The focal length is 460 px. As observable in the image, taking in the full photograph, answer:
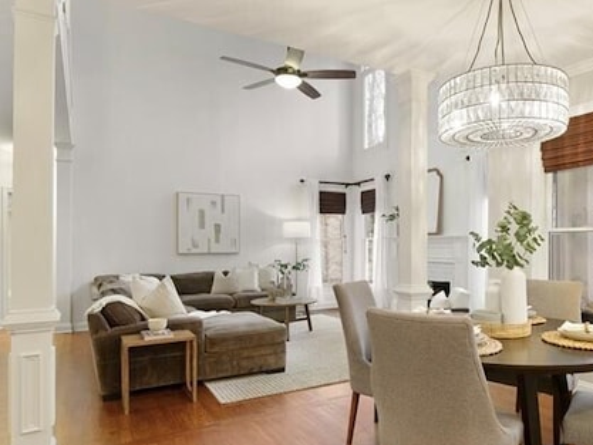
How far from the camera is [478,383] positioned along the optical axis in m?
1.58

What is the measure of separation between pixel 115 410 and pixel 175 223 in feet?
13.9

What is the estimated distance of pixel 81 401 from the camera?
3.79 metres

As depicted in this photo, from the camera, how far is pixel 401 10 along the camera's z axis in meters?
2.91

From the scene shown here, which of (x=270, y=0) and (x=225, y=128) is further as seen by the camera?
(x=225, y=128)

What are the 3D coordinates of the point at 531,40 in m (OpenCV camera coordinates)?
(1.73, -1.34, 3.24)

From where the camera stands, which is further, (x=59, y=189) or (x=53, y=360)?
(x=59, y=189)

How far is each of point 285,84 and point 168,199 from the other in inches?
125

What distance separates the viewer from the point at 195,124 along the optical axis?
25.7 feet

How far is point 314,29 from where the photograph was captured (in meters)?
3.26

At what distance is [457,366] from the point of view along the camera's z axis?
5.17 ft

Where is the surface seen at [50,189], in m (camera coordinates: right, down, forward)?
(-1.31, -0.17, 2.66)

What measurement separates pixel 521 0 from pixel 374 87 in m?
6.13

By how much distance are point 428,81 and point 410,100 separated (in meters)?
0.28

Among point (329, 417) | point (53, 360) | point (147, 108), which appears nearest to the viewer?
point (53, 360)

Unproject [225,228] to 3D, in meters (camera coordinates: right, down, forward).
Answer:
(-1.15, 0.11, 7.86)

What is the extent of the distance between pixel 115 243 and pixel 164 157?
60.2 inches

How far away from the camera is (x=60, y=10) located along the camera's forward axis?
3102mm

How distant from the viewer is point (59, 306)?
22.0ft

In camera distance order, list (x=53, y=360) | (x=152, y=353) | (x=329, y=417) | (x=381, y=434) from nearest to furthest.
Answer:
(x=381, y=434) < (x=53, y=360) < (x=329, y=417) < (x=152, y=353)

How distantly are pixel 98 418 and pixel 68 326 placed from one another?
3.76 m

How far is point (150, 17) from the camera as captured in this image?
768 cm

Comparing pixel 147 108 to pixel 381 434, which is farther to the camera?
pixel 147 108
